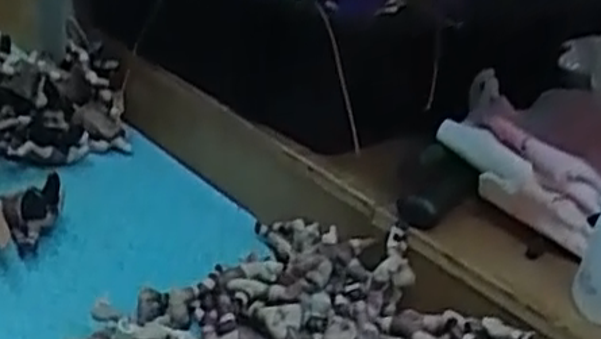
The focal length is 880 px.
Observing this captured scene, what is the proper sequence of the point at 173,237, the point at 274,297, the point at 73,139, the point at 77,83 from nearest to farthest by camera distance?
the point at 274,297
the point at 173,237
the point at 73,139
the point at 77,83

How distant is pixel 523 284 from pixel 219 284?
15.7 centimetres

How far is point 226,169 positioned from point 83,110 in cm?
12.2

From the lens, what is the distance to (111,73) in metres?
0.683

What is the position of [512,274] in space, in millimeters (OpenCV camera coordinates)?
(110, 55, 470)

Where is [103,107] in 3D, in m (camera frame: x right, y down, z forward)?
(-0.152, -0.048, 0.675)

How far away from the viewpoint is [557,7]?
2.164 ft

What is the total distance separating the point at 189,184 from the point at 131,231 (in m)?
0.080

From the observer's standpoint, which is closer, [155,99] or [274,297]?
[274,297]

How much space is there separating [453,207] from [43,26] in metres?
0.407

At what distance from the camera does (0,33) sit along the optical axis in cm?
76.8

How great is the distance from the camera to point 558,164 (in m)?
0.493

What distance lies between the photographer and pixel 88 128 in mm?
652

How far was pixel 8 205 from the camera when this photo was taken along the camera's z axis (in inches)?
20.40

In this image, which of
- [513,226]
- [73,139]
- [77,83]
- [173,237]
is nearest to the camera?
[513,226]

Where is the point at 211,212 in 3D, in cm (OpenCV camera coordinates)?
(-6.1, 3.0, 60.1)

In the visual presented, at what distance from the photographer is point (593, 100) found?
572mm

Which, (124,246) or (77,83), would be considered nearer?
(124,246)

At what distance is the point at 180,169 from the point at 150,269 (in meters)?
0.133

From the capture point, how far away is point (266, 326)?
1.405 feet

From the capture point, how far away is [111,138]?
2.152 feet

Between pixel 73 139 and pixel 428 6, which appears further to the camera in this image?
pixel 73 139

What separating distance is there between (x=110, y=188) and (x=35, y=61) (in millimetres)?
148
